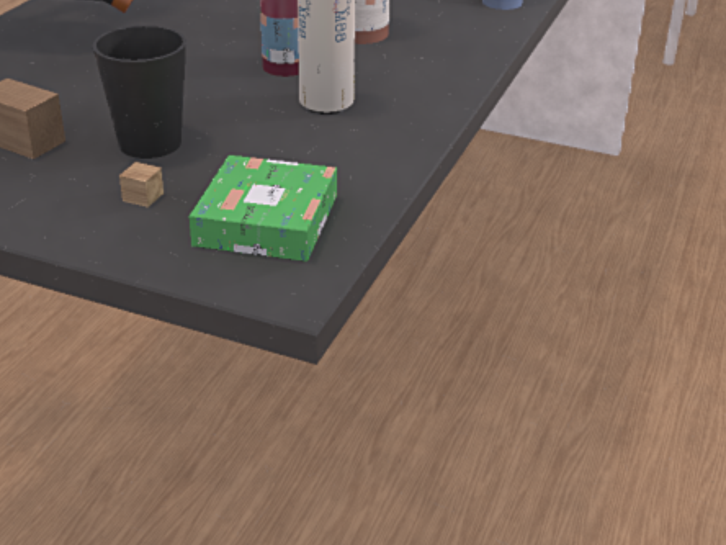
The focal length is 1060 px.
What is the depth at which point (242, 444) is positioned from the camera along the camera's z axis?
1.562 m

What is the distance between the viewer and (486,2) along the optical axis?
1.262m

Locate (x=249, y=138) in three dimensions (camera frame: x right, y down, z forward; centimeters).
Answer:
(-10.5, -12.4, 97.6)

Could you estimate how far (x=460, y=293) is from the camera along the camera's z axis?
73.86 inches

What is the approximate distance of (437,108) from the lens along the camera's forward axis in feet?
3.390

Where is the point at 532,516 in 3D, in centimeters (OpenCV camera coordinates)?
(23.2, 33.3, 145.9)

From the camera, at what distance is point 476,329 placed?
179.3 cm

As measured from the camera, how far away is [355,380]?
66.21 inches

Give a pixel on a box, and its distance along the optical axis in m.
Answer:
[264,208], 0.821 m

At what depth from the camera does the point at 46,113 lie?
0.932 meters

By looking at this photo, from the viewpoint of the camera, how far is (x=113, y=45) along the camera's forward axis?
0.931m

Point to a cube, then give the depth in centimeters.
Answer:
(141, 184), 86.3 centimeters
